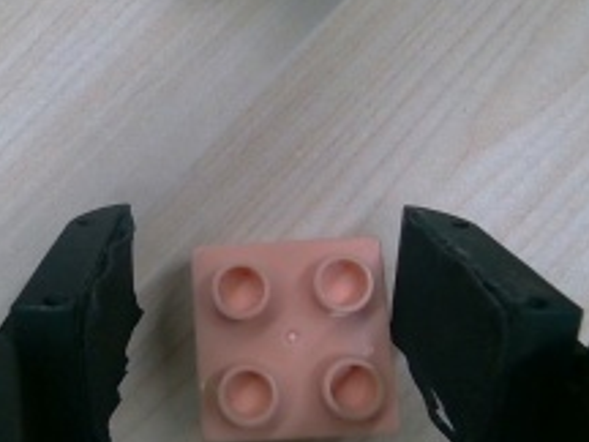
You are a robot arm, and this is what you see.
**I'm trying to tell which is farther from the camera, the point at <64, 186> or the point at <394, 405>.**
the point at <64, 186>

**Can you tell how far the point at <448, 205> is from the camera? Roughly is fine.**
~125 millimetres

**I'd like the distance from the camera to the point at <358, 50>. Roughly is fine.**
~128 millimetres

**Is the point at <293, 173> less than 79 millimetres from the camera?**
nope

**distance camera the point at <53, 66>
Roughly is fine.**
~121 millimetres

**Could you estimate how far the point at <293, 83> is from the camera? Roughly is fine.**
~126 millimetres

